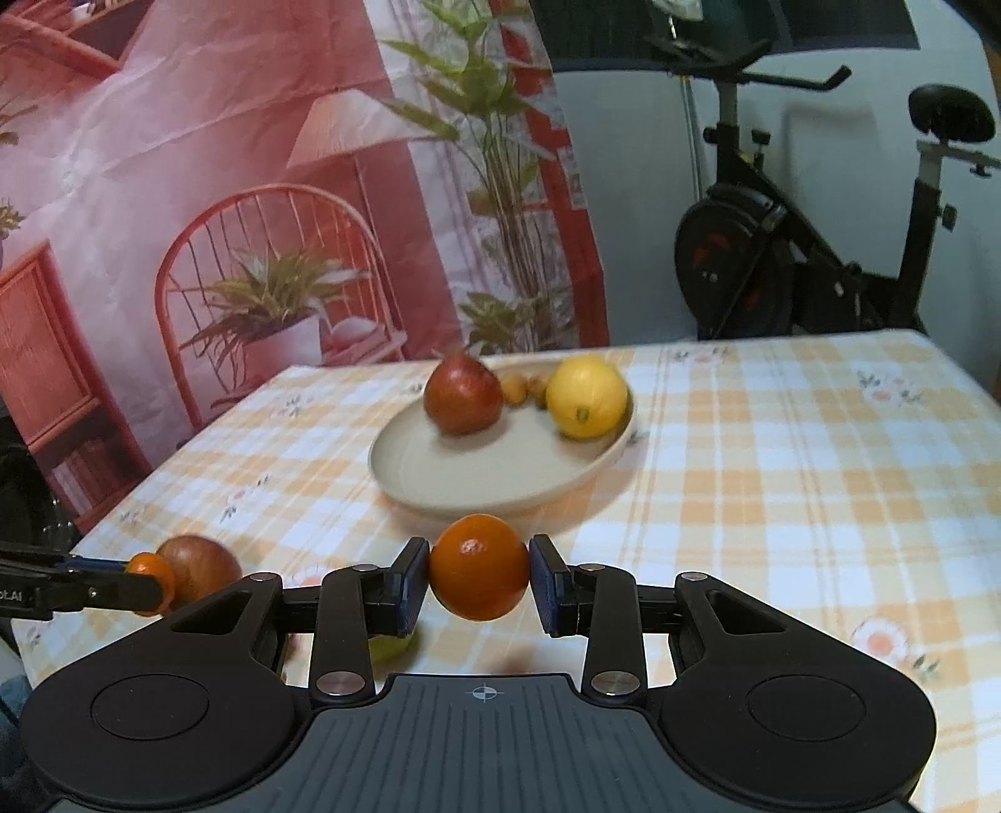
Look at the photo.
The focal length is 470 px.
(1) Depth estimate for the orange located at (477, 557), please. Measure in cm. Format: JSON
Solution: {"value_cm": 13.0}
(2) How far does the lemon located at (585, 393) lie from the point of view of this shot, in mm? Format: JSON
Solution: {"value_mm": 294}
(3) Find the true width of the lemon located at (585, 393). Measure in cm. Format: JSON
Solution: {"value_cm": 5.4}
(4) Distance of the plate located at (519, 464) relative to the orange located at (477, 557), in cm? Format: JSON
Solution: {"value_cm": 19.6}
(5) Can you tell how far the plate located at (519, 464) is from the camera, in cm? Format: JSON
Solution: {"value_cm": 32.3}
